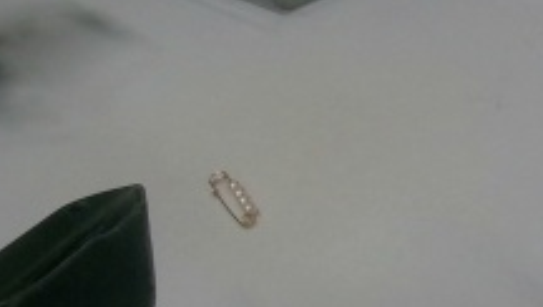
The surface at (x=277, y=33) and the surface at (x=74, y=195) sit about 0.174m from each other.
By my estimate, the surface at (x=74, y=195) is 0.268m from the camera.
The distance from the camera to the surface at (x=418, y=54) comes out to 0.320m.
